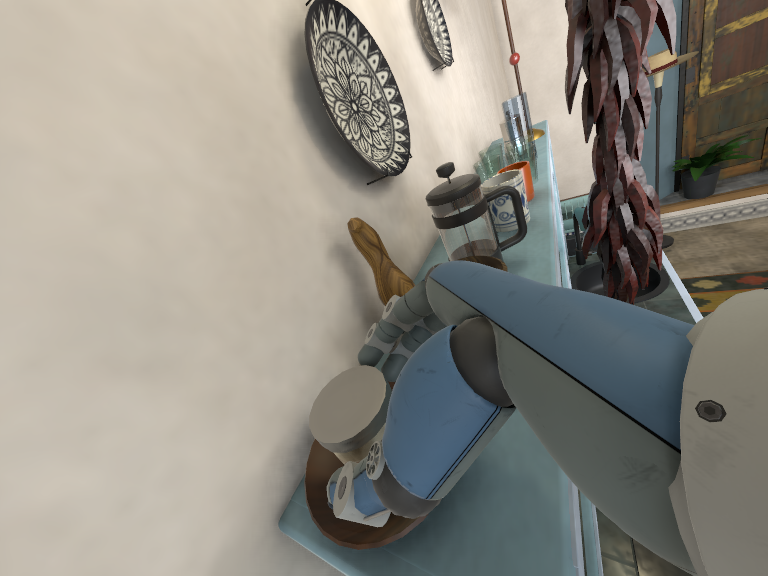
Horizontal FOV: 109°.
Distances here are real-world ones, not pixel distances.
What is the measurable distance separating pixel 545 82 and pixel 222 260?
3.125 metres

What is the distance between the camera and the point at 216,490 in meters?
0.252

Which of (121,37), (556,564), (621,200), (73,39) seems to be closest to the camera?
(556,564)

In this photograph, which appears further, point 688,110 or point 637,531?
point 688,110

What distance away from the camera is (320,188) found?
40.5cm

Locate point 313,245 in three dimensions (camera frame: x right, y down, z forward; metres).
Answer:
(-0.099, -0.059, 0.381)

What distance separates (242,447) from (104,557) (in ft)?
0.338

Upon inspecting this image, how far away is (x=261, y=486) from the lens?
0.285m

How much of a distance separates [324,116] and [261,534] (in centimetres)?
54.6

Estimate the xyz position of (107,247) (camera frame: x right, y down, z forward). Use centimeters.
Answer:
(-21.4, -3.1, 21.2)

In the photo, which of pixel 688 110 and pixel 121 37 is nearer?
pixel 121 37

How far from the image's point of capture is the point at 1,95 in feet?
0.588

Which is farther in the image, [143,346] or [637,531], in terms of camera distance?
[143,346]

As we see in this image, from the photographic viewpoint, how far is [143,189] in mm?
234

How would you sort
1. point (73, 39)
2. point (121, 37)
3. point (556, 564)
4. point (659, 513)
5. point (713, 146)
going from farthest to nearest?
1. point (713, 146)
2. point (121, 37)
3. point (73, 39)
4. point (556, 564)
5. point (659, 513)

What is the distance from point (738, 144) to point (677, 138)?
0.380 meters

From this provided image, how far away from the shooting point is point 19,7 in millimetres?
190

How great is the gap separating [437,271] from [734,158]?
11.577 ft

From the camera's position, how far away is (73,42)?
210 millimetres

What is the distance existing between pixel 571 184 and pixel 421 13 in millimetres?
2645

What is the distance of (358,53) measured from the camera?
494 millimetres

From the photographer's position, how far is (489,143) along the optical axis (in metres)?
1.475

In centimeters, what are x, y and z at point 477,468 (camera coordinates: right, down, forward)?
(8.5, 16.4, 24.8)
